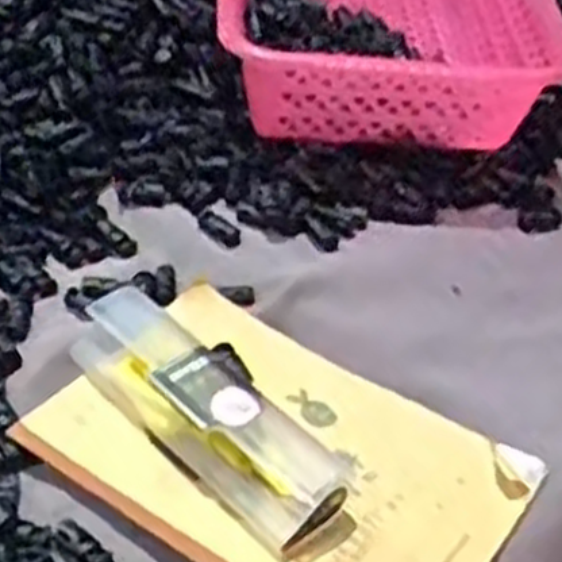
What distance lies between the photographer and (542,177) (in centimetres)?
70.4

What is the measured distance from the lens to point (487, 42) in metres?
0.748

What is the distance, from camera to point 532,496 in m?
0.497

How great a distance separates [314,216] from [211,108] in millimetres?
111

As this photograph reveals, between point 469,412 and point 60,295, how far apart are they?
228mm

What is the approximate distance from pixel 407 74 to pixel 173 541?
0.994 feet

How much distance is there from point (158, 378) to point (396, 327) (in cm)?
14.8

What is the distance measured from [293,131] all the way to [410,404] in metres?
0.212

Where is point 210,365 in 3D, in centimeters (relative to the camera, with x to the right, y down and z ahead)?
(-3.3, 3.9, 49.6)

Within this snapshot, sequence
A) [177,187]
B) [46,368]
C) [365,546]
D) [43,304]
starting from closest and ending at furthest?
1. [365,546]
2. [46,368]
3. [43,304]
4. [177,187]

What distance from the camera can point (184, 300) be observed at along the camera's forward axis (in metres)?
0.585

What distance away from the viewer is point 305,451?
474 mm

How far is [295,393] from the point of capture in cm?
53.9

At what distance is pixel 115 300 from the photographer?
0.530 meters

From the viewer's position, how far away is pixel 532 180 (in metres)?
0.698

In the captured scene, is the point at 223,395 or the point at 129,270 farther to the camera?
the point at 129,270

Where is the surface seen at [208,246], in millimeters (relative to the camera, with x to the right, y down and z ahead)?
(-42, -20, 618)

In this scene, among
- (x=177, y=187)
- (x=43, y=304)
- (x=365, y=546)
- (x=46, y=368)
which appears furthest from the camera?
(x=177, y=187)

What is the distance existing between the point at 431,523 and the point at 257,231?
0.212 metres

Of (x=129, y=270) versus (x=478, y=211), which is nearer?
(x=129, y=270)

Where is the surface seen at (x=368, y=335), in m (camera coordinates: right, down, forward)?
(0.046, 0.029, 0.573)

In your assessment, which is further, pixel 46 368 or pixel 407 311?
pixel 407 311

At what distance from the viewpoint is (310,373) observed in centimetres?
54.7
